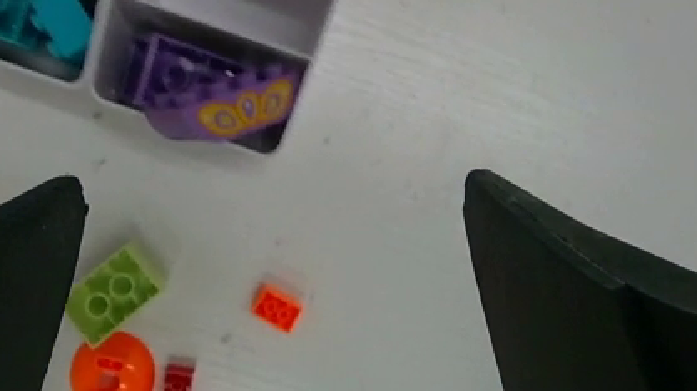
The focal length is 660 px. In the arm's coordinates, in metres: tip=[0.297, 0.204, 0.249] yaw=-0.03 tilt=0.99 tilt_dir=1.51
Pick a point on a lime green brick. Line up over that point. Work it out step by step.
Lime green brick: pixel (114, 289)
Where the gripper would land: (268, 182)
Error right in the picture ≈ -0.081 m
Error up in the picture ≈ -0.055 m
Picture right, in the arm's axes = (cos(yaw), sin(yaw)) = (cos(-0.03), sin(-0.03)) = (1.000, -0.030)
Picture up, in the arm's axes = (-sin(yaw), cos(yaw)) = (0.030, 1.000)
Move = error right · picture right + error up · picture up = -0.081 · (1.000, -0.030) + (-0.055) · (0.030, 1.000) = (-0.083, -0.053) m
Target = tip + move = (0.297, 0.204) + (-0.083, -0.053) = (0.214, 0.151) m
Distance to move = √((-0.083)² + (-0.053)²) = 0.098 m
Lined up to begin with (within 0.02 m)? 0.098 ≥ 0.02, so no
